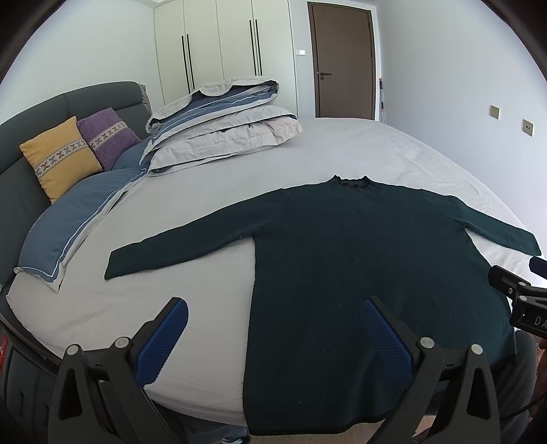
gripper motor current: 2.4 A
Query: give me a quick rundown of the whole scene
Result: It's a bedroom with a large bed under a white sheet, and a dark long-sleeved garment is spread out on it. Cushions sit by the dark headboard and folded bedding is piled toward the far end. Behind the bed are pale cabinet doors and a closed brown door.
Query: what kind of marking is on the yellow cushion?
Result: a patterned woven-looking band
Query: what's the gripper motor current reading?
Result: 2.4 A
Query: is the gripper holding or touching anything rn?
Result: No, the jaws look open with nothing held between them.
Query: So how far is the bed @ 342,150 from the spot at pixel 352,85, in cm? No need to be exact. Digits only.
Result: 250
